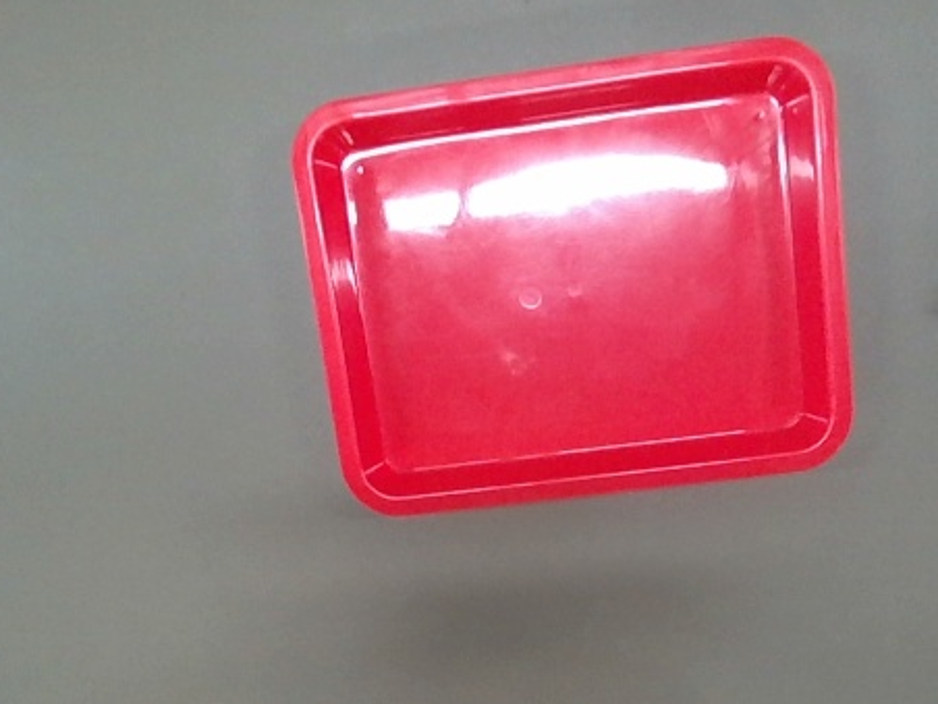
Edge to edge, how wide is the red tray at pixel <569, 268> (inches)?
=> roughly 13.0 inches
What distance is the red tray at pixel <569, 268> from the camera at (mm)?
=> 524 millimetres from the camera.
